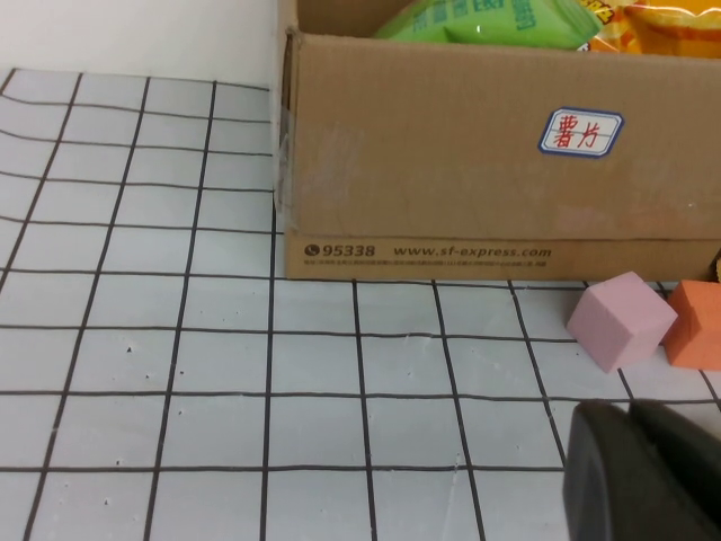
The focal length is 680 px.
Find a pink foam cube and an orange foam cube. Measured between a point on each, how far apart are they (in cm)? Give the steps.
Pink foam cube: at (622, 320), depth ≈ 36.2 cm
Orange foam cube: at (692, 343), depth ≈ 37.7 cm
Gap across the image ≈ 4.6 cm
Depth gap = 37.7 − 36.2 = 1.5 cm
Straight-line distance = √(gap across the image² + depth gap²) = √(4.6² + 1.5²) = 4.8 cm
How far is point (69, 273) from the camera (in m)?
0.39
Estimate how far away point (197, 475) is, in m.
0.32
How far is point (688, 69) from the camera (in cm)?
31.4
